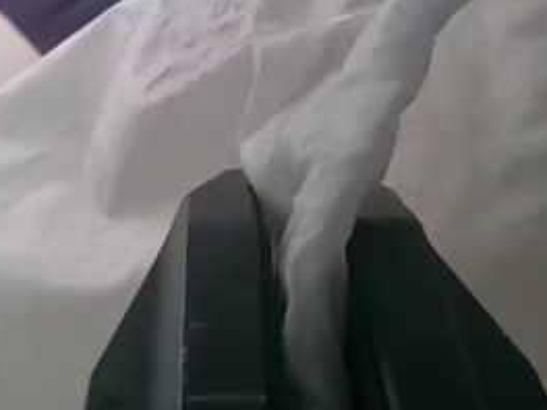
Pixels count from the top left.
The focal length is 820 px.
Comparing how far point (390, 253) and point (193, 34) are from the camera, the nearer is point (390, 253).
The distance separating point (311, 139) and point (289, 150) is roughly 0.3 centimetres.
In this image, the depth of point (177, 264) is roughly 7.0 centimetres.
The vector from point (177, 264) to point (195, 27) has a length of 7.0 centimetres.
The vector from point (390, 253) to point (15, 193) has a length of 8.7 centimetres.
